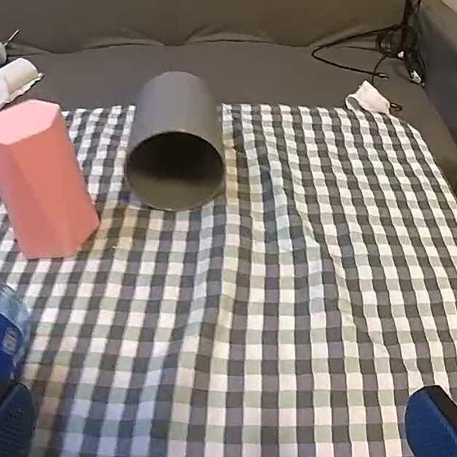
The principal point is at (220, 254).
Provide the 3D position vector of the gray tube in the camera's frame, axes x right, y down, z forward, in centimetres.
(-3.6, -6.8, 34.7)
